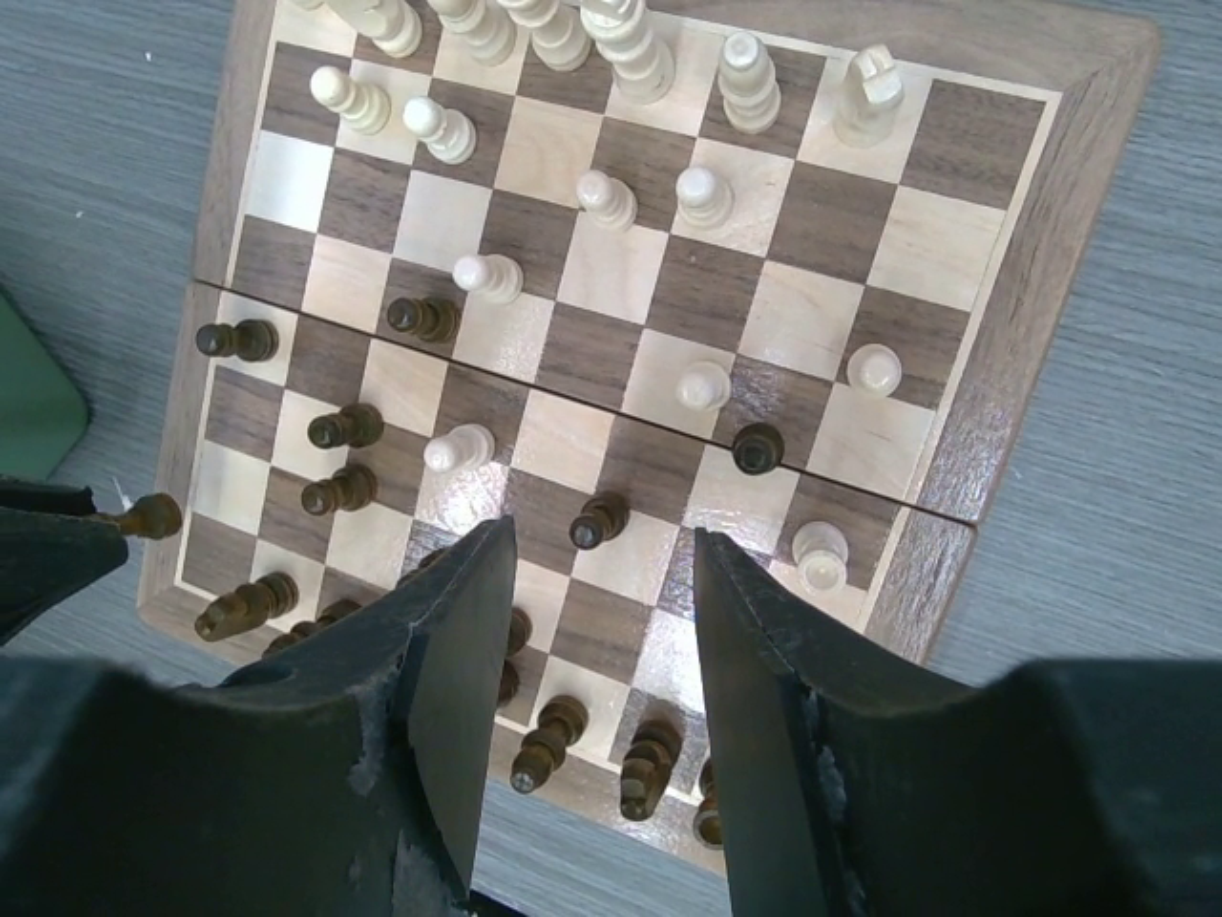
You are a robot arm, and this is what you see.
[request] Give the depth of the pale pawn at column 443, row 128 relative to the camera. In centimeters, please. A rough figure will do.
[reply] 22 centimeters
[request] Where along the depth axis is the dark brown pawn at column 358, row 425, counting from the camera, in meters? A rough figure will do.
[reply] 0.25 meters
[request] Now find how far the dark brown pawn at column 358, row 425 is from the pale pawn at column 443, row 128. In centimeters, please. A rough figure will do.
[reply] 10 centimeters
